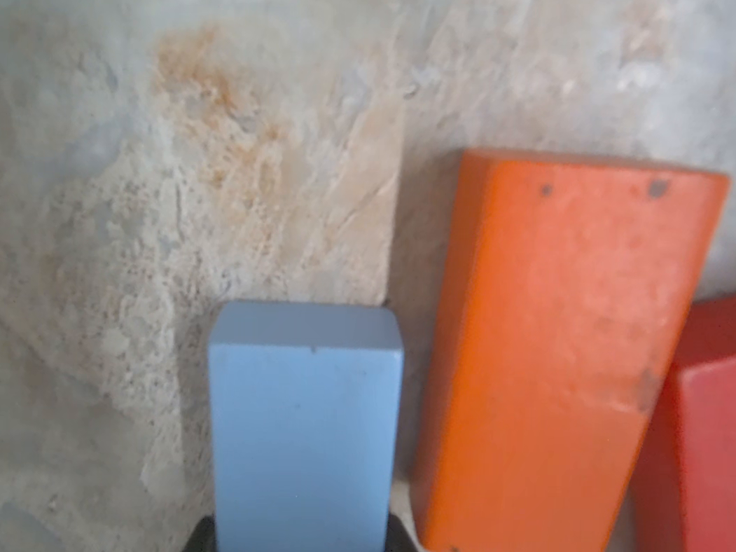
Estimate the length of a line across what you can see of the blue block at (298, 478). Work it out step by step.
Actual span ~ 2.8 cm
Endpoints: (212, 474), (390, 484)
Span in the image = sqrt((390 - 212)**2 + (484 - 474)**2) = 178 px
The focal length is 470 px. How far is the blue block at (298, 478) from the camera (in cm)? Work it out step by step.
Distance from the camera = focal length * actual span / span in the image = 470 * 2.8 / 178 = 7.4 cm
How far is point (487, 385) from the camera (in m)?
0.07
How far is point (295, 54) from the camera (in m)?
0.07
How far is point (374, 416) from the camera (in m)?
0.07
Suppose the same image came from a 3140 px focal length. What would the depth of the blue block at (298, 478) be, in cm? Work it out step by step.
Distance from the camera = focal length * actual span / span in the image = 3140 * 2.8 / 178 = 49.4 cm
